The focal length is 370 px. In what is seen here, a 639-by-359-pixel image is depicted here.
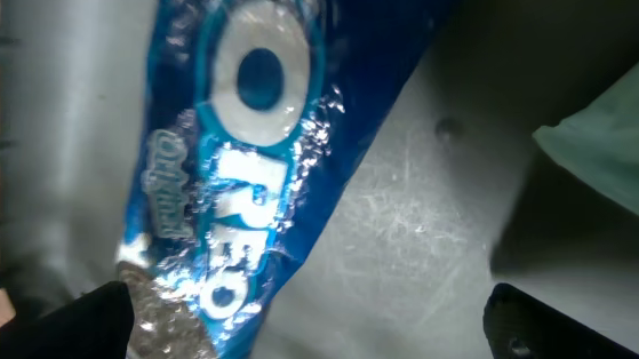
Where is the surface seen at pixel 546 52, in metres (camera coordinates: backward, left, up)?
(-0.079, -0.048, 0.027)

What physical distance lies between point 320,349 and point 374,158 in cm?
8.0

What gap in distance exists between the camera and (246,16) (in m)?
0.07

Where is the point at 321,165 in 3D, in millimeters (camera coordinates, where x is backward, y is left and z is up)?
(-85, 0, 3)

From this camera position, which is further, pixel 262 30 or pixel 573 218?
pixel 573 218

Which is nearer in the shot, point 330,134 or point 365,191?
point 330,134

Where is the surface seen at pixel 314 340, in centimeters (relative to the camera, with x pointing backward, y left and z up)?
(-13.7, 0.2, -5.9)

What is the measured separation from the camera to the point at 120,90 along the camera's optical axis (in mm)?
113

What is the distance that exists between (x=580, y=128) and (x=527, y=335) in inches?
1.71

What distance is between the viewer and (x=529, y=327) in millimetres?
78

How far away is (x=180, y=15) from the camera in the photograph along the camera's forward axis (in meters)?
0.07

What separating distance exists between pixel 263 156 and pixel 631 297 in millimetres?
98

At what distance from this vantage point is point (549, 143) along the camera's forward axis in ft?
0.25

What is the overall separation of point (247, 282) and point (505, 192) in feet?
0.24

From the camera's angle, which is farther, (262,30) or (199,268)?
(199,268)

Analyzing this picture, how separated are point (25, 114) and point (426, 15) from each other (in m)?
0.12

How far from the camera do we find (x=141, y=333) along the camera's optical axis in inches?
4.63

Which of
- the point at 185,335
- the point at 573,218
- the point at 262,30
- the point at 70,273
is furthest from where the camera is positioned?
the point at 70,273

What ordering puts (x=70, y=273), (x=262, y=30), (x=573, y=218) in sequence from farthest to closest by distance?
(x=70, y=273) → (x=573, y=218) → (x=262, y=30)

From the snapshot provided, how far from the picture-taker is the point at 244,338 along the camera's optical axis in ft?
0.38

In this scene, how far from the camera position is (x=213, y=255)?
0.10m

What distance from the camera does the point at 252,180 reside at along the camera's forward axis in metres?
0.09

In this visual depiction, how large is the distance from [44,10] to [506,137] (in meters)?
0.13
